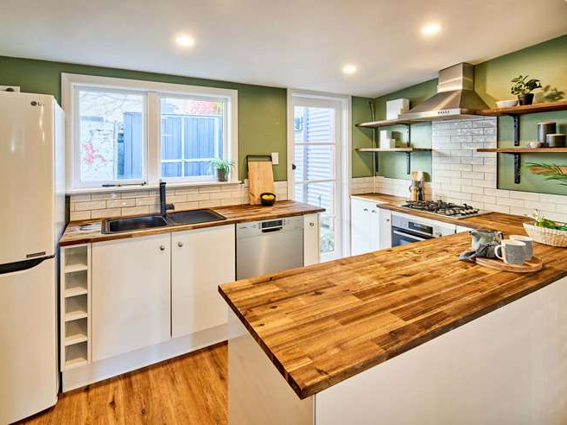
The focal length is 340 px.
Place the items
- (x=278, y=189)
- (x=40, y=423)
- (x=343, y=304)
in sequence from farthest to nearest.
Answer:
(x=278, y=189), (x=40, y=423), (x=343, y=304)

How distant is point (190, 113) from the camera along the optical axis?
10.9 feet

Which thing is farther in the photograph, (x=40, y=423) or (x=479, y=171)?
(x=479, y=171)

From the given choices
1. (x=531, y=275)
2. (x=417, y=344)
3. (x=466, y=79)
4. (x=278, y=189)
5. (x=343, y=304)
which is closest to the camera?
(x=417, y=344)

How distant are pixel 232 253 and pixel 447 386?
6.42ft

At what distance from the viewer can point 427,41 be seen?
2.49 m

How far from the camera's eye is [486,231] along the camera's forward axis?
5.57ft

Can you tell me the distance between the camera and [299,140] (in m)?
4.04

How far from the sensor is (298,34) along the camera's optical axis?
7.62ft

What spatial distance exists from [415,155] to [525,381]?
288 centimetres

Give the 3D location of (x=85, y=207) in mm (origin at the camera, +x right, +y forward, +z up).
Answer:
(-1610, 2852, 39)

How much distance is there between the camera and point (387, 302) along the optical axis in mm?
1227

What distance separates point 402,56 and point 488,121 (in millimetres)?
1003

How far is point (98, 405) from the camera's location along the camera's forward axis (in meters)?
2.13

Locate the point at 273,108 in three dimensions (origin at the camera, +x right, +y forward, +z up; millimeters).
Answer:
(-105, 3707, 1120)

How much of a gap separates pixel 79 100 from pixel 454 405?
3.20 m

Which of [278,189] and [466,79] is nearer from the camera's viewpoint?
[466,79]

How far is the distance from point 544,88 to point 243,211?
264 centimetres

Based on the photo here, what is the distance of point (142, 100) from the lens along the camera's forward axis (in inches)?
121

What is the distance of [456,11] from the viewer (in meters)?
2.03

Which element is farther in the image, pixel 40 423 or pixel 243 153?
pixel 243 153

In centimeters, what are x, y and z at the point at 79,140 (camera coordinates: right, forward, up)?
(-165, 284, 58)

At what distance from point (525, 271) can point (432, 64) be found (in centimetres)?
223
